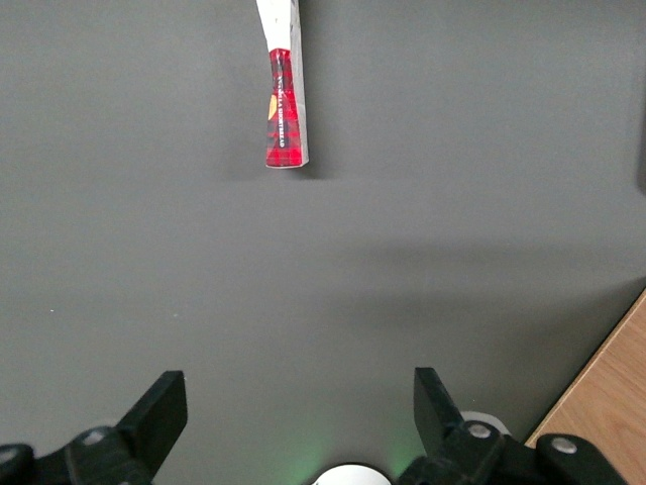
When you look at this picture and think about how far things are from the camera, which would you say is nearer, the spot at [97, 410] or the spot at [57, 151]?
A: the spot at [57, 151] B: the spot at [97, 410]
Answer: A
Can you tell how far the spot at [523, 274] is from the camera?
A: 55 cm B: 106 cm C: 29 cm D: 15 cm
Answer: A
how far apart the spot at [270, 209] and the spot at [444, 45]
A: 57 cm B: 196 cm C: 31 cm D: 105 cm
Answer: C
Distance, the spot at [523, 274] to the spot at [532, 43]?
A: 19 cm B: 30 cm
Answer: B
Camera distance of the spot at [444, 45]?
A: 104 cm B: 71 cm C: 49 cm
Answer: C
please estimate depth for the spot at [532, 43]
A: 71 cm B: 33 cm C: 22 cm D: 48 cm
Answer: D
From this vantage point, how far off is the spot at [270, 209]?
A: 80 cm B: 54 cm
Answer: B
